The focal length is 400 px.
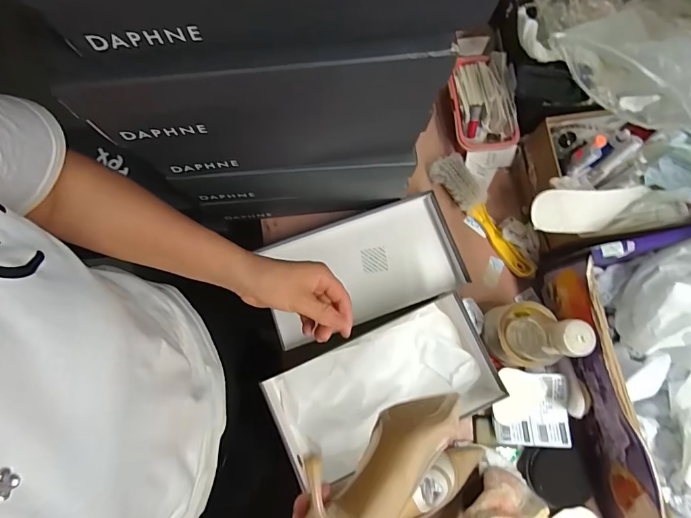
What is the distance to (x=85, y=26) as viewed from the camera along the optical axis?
25.4 centimetres

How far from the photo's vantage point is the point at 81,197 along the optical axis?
0.351 m

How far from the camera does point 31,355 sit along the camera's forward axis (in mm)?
216

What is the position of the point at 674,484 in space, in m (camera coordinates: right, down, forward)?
(0.419, 0.288, 0.508)

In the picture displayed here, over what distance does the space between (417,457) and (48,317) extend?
0.294 meters

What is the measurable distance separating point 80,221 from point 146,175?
122mm

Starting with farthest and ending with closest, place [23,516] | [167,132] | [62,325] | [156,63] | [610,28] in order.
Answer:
[610,28], [167,132], [156,63], [62,325], [23,516]

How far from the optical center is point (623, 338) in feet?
1.952

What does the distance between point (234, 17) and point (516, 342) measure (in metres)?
0.531

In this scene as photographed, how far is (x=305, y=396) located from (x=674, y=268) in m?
0.525

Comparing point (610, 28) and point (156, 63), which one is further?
point (610, 28)

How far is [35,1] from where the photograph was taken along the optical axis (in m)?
0.234

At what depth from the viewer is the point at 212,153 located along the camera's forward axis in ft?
1.379

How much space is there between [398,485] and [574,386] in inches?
13.65

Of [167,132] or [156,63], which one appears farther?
[167,132]

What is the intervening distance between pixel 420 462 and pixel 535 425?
0.310m

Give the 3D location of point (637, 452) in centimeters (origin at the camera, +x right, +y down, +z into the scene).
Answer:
(35.3, 23.4, 48.1)

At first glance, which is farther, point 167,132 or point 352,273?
point 352,273

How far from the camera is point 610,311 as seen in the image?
24.49 inches

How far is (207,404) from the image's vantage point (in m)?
0.400

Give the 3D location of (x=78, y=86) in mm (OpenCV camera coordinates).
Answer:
(-188, -122, 285)

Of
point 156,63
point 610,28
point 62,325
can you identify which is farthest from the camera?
point 610,28

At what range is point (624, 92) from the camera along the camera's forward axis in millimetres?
560
